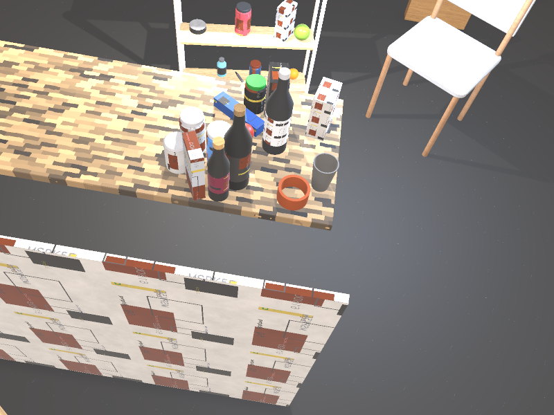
Operator: What is the depth value of the bottle seen at (218, 171), in m? Reply in plain English.
Robot: 1.3 m.
Operator: Estimate the distance that separates the spot at pixel (191, 142) and the box seen at (226, 108). Measure in m. Reply in plain English.
Robot: It comes to 0.3 m.
Operator: Estimate the camera's range to the box seen at (226, 108). Measure in m. Reply in plain English.
Robot: Maybe 1.6 m.
